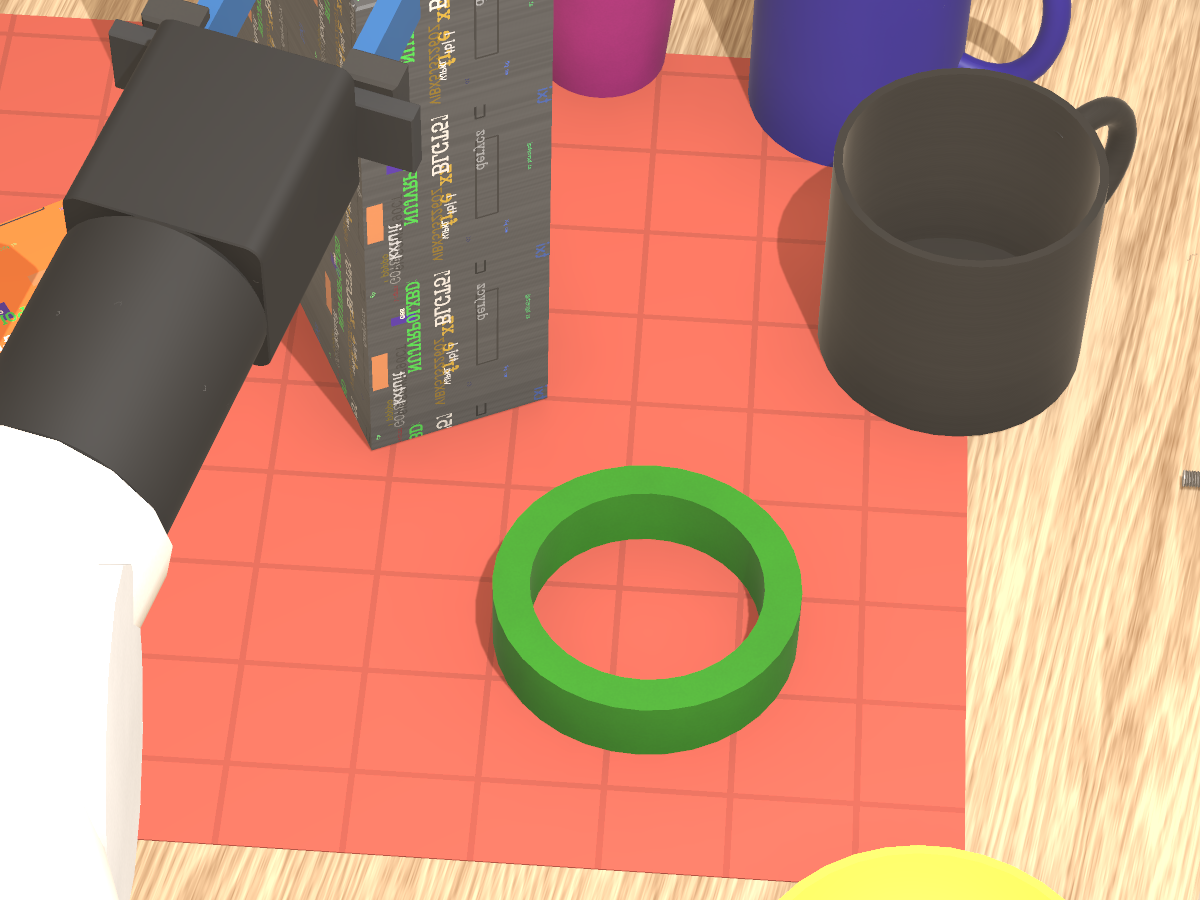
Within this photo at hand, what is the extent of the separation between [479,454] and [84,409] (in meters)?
0.397

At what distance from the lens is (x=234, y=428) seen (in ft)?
4.473

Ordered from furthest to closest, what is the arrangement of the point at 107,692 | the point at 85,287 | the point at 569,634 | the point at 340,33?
the point at 569,634 > the point at 340,33 > the point at 85,287 > the point at 107,692

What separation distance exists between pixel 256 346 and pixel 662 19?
1.515 feet

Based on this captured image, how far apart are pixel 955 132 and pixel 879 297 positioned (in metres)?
0.083

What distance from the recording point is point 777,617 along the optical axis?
1286 millimetres

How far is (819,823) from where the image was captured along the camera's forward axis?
1264mm

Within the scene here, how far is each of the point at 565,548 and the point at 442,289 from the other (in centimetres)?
9.5

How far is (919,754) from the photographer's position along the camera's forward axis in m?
1.282

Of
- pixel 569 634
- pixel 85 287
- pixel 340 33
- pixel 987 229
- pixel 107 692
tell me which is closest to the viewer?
pixel 107 692

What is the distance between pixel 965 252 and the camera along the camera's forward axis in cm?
141.7

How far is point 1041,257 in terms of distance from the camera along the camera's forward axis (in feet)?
4.282

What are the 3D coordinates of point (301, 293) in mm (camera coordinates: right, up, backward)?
(-78, 41, -1050)

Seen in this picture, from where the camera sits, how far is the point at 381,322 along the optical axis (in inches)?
51.57

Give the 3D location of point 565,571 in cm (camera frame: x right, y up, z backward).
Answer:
(-1.1, -4.0, -132.7)

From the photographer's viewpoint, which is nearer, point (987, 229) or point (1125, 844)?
point (1125, 844)

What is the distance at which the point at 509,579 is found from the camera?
1294 mm

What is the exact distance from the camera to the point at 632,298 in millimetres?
1405

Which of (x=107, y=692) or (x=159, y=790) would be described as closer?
(x=107, y=692)

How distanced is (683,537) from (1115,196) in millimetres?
227

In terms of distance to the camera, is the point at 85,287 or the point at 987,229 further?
the point at 987,229

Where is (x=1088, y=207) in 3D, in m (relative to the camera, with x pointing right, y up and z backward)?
(0.165, 0.082, -1.354)

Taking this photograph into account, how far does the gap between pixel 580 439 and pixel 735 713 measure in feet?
0.434
